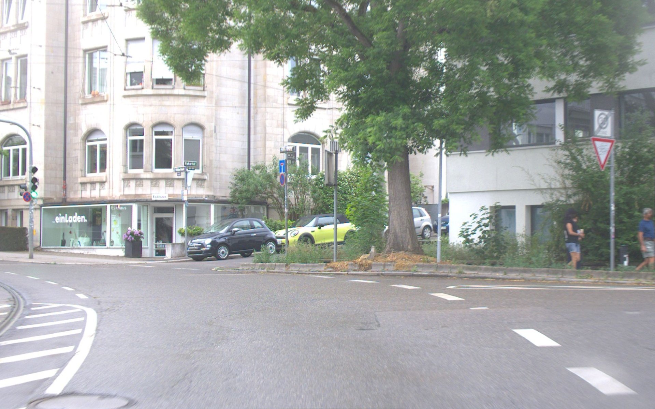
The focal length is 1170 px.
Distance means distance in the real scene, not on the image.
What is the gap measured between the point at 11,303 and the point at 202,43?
61.4 feet

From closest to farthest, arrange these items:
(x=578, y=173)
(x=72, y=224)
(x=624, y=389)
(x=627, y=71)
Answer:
(x=624, y=389), (x=627, y=71), (x=578, y=173), (x=72, y=224)

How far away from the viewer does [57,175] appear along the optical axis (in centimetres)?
5329

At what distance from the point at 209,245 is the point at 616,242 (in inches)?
688

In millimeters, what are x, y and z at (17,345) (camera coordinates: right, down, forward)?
(-3329, 1560, 12631)

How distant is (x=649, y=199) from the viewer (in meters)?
28.7

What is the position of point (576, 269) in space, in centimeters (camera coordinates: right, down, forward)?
(568, 154, 2643)

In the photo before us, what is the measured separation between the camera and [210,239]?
4246 centimetres

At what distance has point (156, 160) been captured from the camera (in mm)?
49904

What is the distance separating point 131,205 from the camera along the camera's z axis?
49.5 m

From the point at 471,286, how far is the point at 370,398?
12629mm

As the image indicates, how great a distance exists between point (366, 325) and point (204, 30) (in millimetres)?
18555

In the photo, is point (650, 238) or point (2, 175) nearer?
point (650, 238)

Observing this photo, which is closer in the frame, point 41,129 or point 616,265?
point 616,265

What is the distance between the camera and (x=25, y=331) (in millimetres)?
13977

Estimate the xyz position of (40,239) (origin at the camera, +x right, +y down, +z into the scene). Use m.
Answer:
(-13.01, 1.75, 53.38)

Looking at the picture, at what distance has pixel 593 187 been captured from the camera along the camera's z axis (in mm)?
29277

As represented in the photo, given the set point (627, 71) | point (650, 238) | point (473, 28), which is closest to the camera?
point (473, 28)

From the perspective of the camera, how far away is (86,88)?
176 ft

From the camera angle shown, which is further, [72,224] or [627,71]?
[72,224]

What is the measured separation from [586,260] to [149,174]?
26203 mm

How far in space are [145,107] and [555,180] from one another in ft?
70.1

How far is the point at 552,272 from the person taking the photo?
25906 mm
